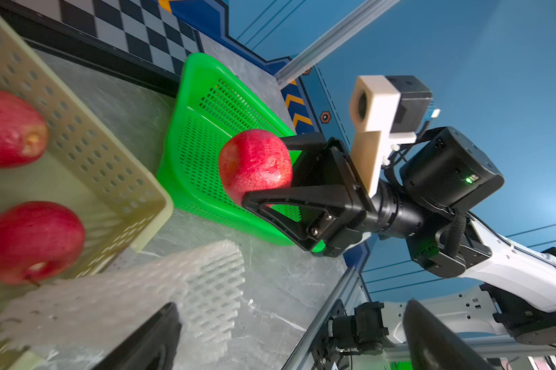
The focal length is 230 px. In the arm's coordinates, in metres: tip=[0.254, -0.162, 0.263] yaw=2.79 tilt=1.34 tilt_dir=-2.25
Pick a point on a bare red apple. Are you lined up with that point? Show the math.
Bare red apple: pixel (254, 163)
Going straight down, the gripper lands at: (69, 358)
Offset right in the picture ≈ -0.004 m
Offset up in the picture ≈ 0.099 m
Picture right, in the arm's axes = (cos(yaw), sin(yaw)) = (cos(2.79), sin(2.79)) = (-0.939, 0.344)
Picture up, in the arm's axes = (-sin(yaw), cos(yaw)) = (-0.344, -0.939)
Move = offset right × picture right + offset up × picture up = -0.004 × (-0.939, 0.344) + 0.099 × (-0.344, -0.939) = (-0.030, -0.094) m
New position = tip + move = (0.254, -0.162) + (-0.030, -0.094) = (0.224, -0.256) m
Length of the move = √((-0.030)² + (-0.094)²) = 0.099 m
Lined up (within 0.02 m)? 0.099 ≥ 0.02, so no
